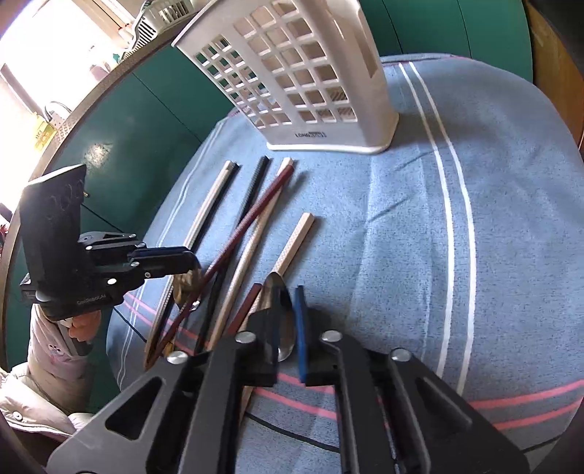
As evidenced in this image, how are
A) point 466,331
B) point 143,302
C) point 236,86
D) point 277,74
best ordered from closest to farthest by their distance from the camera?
point 466,331 → point 277,74 → point 236,86 → point 143,302

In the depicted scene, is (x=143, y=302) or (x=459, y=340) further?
(x=143, y=302)

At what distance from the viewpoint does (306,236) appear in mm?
159

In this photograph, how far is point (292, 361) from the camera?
0.119 m

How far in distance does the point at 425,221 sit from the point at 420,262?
2.6cm

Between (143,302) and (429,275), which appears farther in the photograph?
(143,302)

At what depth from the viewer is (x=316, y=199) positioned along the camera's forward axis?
17.0 centimetres

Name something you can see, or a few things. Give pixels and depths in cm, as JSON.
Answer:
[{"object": "blue striped cloth", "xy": [475, 219], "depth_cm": 9.9}]

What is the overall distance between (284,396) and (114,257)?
17.9 centimetres

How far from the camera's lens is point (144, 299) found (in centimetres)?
22.6

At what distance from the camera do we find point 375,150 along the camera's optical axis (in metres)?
0.158

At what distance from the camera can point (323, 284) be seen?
0.135 m

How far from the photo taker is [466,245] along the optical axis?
0.319ft

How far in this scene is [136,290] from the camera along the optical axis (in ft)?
0.814

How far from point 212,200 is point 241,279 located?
113mm

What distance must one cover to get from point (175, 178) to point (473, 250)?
2.356 ft

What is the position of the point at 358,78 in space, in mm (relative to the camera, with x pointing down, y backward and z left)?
(-101, -112, -44)

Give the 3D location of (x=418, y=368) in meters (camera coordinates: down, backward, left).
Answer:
(0.043, -0.055, -0.042)
